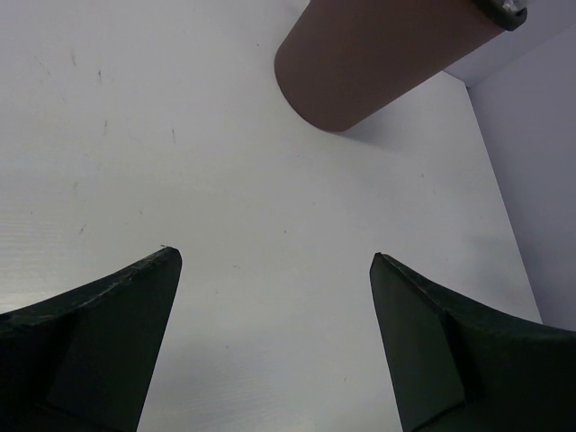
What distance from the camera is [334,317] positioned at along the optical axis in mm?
412

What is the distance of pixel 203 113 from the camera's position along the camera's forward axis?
0.40m

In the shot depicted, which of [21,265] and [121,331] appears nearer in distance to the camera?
[121,331]

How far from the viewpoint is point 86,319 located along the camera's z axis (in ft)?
0.27

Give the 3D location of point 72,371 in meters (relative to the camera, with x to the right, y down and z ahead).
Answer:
(-0.048, 0.034, 0.078)

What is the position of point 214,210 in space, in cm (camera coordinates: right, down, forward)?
(-7.6, -1.0, 36.8)

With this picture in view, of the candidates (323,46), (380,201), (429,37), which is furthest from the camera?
(380,201)

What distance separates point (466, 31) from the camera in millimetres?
335

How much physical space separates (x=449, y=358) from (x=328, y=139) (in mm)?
455

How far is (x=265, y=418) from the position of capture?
12.96 inches

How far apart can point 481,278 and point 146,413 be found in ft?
1.89

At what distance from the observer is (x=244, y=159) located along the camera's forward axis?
0.41 m

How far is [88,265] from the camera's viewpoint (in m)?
0.29

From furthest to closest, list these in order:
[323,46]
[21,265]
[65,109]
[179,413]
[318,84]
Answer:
[318,84] → [323,46] → [65,109] → [179,413] → [21,265]

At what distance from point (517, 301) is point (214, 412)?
62.0 centimetres

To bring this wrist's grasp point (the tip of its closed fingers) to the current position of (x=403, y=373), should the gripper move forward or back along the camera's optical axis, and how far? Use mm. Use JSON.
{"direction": "back", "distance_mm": 43}

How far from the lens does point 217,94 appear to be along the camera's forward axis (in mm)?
418

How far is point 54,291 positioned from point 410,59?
0.40 metres

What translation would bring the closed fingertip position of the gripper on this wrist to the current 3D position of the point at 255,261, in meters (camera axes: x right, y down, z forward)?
(-0.029, 0.028, 0.227)

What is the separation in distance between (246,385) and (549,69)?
0.89 m

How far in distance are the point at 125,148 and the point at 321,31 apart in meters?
0.25

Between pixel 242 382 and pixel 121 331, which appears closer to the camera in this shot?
pixel 121 331

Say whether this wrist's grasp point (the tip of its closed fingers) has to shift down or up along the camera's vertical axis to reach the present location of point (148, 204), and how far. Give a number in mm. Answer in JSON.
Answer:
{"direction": "up", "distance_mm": 30}

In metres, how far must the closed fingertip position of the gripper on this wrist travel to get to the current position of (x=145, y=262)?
0.05

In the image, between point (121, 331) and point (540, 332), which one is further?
point (121, 331)

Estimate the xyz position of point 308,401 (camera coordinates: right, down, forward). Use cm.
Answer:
(2.1, 18.7, 35.9)

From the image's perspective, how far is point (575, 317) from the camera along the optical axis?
0.69m
